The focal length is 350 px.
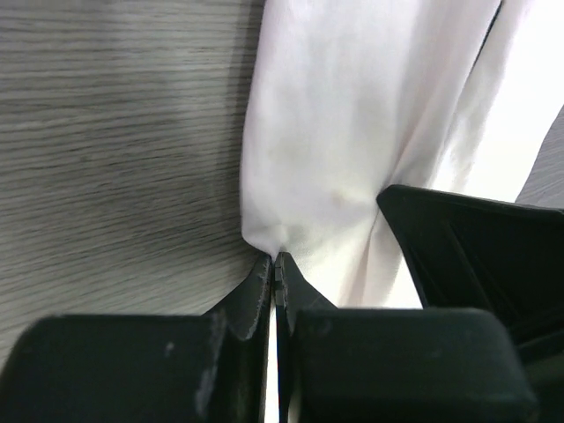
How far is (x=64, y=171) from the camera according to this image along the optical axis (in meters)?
0.095

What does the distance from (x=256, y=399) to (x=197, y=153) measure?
7.6 centimetres

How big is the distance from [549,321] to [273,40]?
11.9 cm

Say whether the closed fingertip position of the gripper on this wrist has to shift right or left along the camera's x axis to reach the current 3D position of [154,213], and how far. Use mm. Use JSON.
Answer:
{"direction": "left", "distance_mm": 39}

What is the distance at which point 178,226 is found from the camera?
12.1cm

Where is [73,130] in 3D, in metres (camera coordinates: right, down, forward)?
(-0.056, -0.022, 0.092)

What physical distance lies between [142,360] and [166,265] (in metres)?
0.099

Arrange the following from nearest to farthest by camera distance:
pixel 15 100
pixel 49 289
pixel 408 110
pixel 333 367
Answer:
pixel 333 367 → pixel 15 100 → pixel 49 289 → pixel 408 110

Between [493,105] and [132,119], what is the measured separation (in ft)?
0.563

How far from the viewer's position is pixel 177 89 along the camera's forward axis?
0.101m

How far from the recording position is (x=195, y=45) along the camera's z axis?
9.9 centimetres

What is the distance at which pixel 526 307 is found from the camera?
4.59 inches

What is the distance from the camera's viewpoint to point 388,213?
0.535 feet

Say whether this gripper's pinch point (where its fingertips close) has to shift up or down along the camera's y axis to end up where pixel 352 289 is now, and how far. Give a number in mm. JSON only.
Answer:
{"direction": "down", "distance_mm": 22}

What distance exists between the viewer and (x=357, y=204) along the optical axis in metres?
0.160

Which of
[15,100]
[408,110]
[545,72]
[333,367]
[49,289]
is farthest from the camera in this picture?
[545,72]

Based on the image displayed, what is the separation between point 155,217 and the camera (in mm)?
115

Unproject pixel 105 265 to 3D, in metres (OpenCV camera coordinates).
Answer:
(-0.058, 0.017, 0.113)

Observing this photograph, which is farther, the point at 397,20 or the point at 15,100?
the point at 397,20

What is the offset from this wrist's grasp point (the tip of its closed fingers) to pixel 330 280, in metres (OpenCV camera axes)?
(0.027, 0.015, 0.023)

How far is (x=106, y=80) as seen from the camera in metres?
0.090

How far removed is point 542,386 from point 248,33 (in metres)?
0.133

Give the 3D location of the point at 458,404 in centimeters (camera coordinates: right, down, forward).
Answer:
(1.5, 1.6, 2.9)

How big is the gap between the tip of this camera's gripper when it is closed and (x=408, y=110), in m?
0.087

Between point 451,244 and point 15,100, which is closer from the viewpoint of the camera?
point 15,100

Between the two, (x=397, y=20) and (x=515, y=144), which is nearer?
(x=397, y=20)

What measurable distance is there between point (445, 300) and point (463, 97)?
0.327 ft
